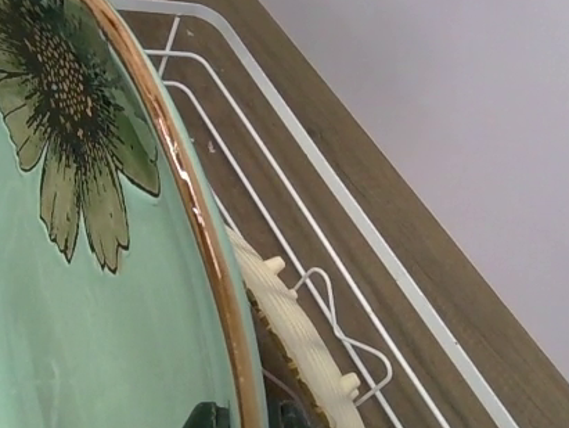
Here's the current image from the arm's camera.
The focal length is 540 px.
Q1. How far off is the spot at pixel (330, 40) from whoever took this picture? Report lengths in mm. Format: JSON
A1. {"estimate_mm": 689}

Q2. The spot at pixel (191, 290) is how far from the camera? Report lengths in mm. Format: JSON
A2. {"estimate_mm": 106}

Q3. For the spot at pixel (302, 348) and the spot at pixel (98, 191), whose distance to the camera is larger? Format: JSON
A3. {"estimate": "spot at pixel (302, 348)"}

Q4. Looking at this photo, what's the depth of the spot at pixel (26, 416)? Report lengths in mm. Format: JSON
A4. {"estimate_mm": 188}

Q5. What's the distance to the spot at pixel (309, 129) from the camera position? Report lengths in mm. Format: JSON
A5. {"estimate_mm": 614}

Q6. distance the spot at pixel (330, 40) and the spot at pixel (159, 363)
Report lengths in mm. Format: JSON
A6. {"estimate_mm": 625}

